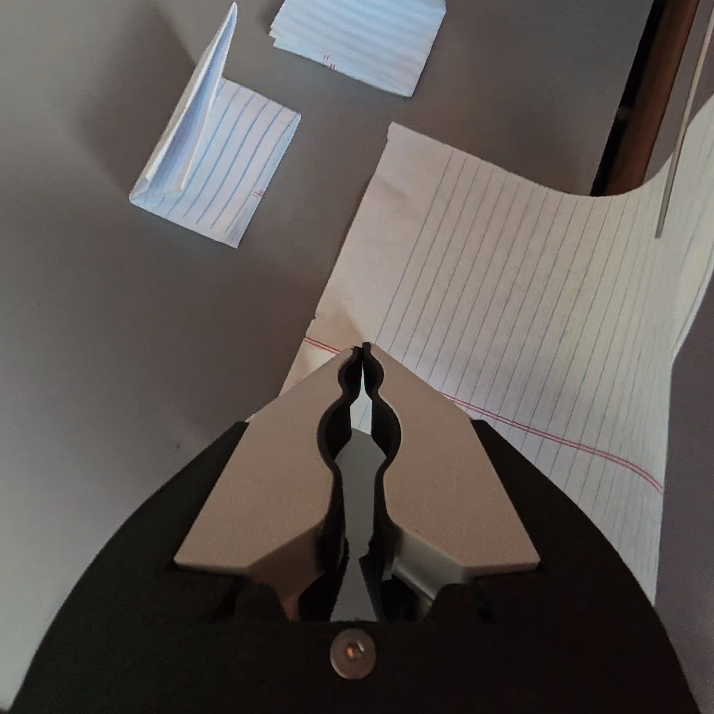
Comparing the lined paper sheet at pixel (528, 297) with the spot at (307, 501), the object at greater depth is the lined paper sheet at pixel (528, 297).
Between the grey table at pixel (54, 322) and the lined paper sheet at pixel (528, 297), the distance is 19 cm.
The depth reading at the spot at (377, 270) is 16 cm.
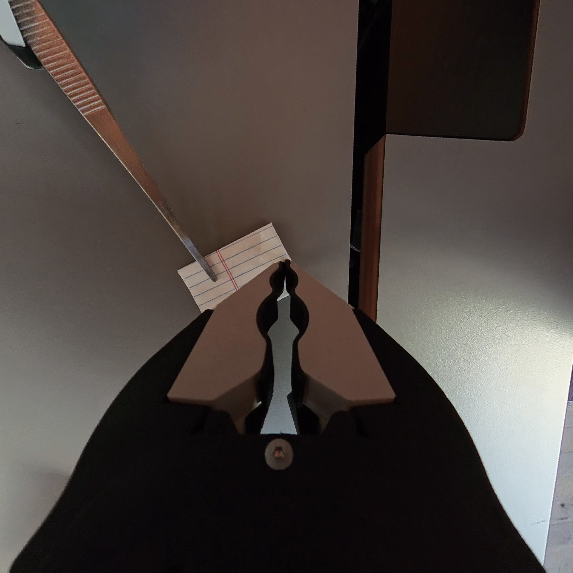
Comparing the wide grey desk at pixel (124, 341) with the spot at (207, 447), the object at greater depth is the wide grey desk at pixel (124, 341).
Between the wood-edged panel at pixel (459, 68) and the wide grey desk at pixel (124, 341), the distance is 27 cm.
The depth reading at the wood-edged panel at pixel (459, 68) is 15 cm.
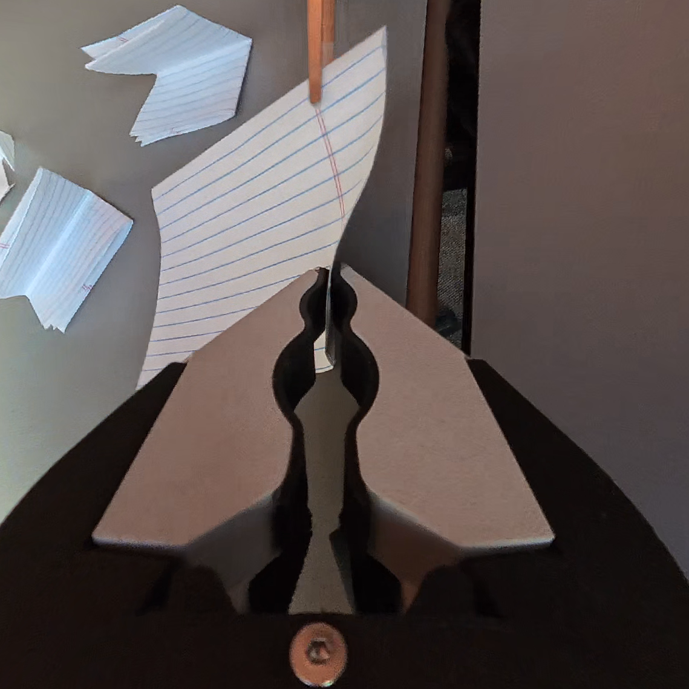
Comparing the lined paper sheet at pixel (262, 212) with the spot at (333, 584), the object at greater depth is the lined paper sheet at pixel (262, 212).
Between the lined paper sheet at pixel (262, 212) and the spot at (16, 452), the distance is 16 cm.
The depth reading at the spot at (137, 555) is 6 cm.
